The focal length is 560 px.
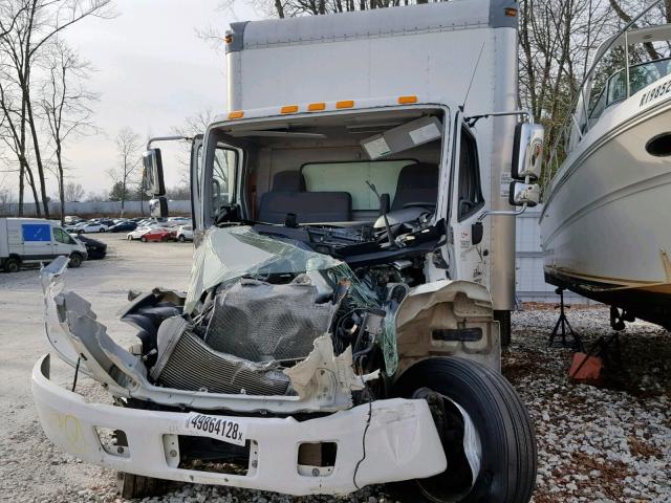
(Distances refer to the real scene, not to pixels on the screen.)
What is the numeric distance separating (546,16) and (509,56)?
1828 centimetres

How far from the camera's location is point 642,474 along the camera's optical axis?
144 inches

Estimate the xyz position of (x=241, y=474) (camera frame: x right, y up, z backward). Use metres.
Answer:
(-0.47, -1.11, -2.78)

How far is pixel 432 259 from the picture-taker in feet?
12.2

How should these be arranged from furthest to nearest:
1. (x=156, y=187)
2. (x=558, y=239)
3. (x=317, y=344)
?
(x=558, y=239) → (x=156, y=187) → (x=317, y=344)

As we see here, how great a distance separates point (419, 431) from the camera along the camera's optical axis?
8.16 ft

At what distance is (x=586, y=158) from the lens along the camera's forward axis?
17.2 feet

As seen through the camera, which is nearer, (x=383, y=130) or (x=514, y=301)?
(x=383, y=130)

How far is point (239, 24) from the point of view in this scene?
228 inches

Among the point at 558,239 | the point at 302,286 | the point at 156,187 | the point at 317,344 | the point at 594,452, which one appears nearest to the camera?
the point at 317,344

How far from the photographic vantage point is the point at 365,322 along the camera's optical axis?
291 cm

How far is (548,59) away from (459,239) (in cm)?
1961

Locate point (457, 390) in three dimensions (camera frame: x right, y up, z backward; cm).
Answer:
(63, -71, -287)

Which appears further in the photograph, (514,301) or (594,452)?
(514,301)

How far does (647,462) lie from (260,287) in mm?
2957

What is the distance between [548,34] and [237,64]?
18697mm

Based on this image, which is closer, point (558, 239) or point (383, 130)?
point (383, 130)

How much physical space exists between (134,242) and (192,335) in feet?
132

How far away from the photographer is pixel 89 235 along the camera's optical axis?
49.4 meters

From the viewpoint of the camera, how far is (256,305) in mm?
3021

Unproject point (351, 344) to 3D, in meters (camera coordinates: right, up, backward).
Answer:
(0.09, -0.49, -2.97)

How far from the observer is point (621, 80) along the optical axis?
5.52m

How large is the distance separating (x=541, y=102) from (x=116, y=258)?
19.6 metres
